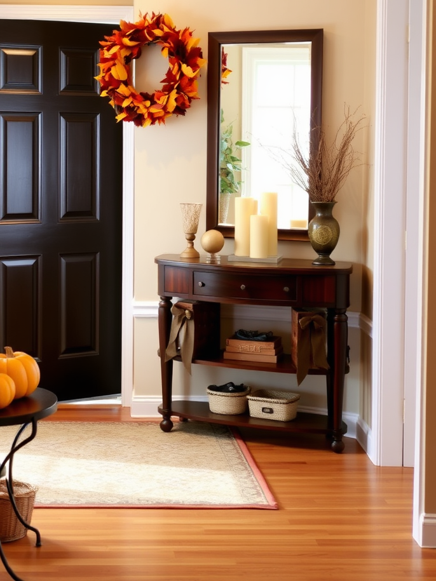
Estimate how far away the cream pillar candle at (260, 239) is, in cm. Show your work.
Edges: (259, 214), (259, 258)
Physical span ≈ 21.1 cm
Apparent span = 258 - 214 = 44 px
Focal length ≈ 900 px
Depth = focal length × physical span / apparent span = 900 × 21.1 / 44 = 431.6 cm
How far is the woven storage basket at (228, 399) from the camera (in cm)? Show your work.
Edges: (206, 389), (250, 389)
Physical span ≈ 21.6 cm
Apparent span = 250 - 206 = 44 px
Depth = focal length × physical span / apparent span = 900 × 21.6 / 44 = 441.8 cm
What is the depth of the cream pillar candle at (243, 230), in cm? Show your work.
Edges: (245, 197), (245, 256)
Physical span ≈ 29.4 cm
Apparent span = 256 - 197 = 59 px
Depth = focal length × physical span / apparent span = 900 × 29.4 / 59 = 448.5 cm
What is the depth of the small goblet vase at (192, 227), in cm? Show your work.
Edges: (191, 203), (189, 258)
Physical span ≈ 27.5 cm
Apparent span = √((191 - 189)² + (258 - 203)²) = 55 px
Depth = focal length × physical span / apparent span = 900 × 27.5 / 55 = 450.0 cm
